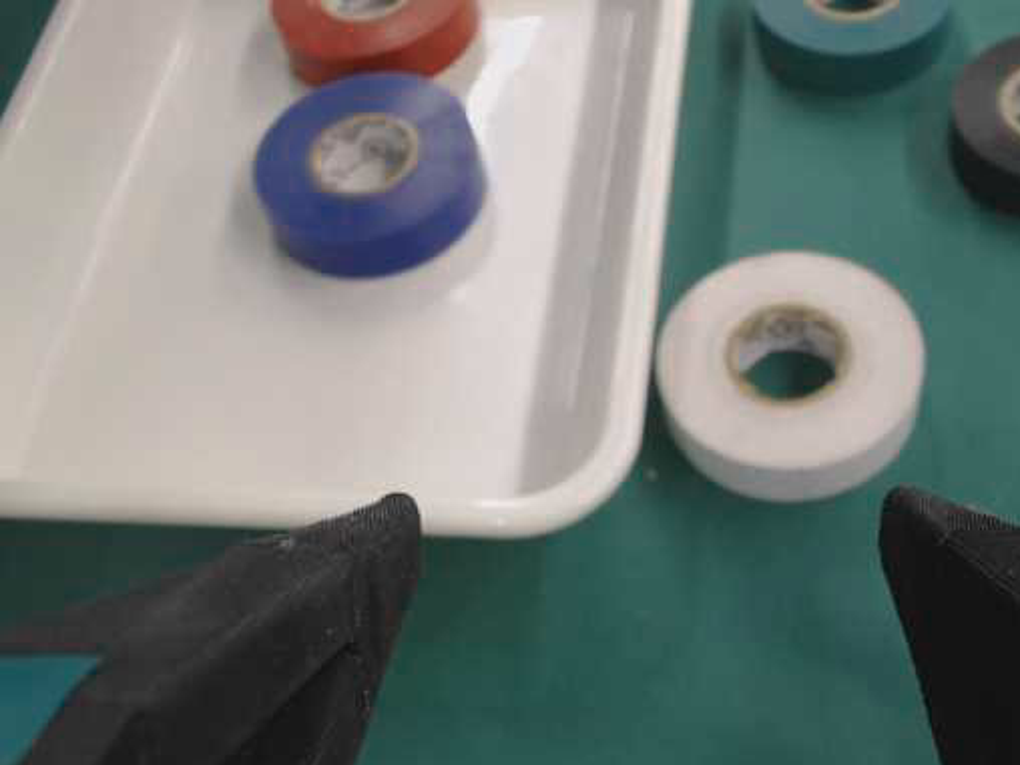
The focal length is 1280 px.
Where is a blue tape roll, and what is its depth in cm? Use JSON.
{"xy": [368, 171], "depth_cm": 43.4}
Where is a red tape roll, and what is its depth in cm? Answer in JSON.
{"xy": [336, 39], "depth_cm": 45.1}
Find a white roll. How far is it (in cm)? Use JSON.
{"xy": [778, 450], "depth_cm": 34.9}
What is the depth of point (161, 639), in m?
0.106
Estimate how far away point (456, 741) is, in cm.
33.7
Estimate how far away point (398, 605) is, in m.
0.159
